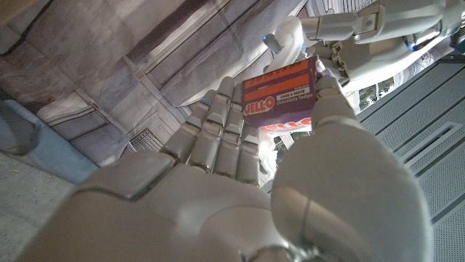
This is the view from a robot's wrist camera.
Looking at the package, how wide is it, in centimeters? -> 5.2
I want to know how far the package is from the camera. (in centimeters) -> 11.8
